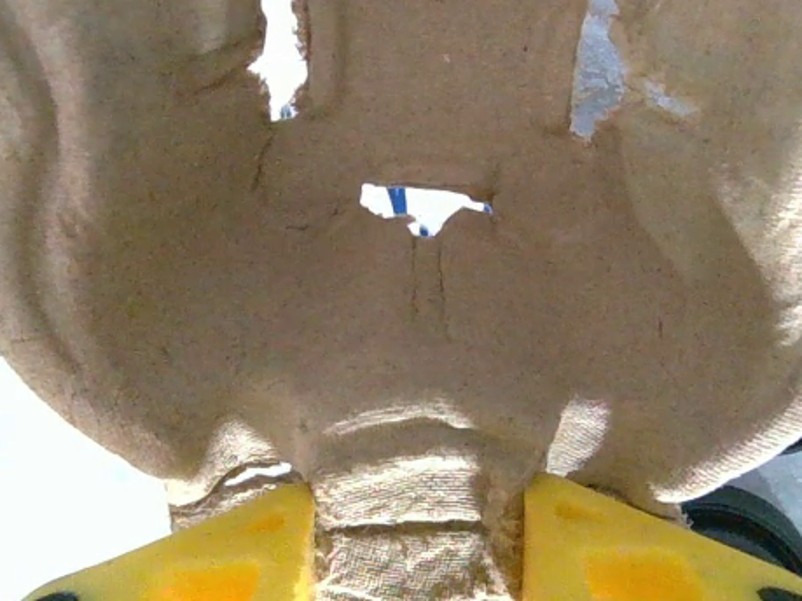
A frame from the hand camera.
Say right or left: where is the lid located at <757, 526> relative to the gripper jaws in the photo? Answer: Right
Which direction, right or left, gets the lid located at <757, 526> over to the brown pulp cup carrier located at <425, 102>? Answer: Left
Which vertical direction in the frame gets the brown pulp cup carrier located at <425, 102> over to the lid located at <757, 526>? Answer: Down
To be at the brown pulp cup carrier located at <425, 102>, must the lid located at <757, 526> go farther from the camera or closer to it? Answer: Closer
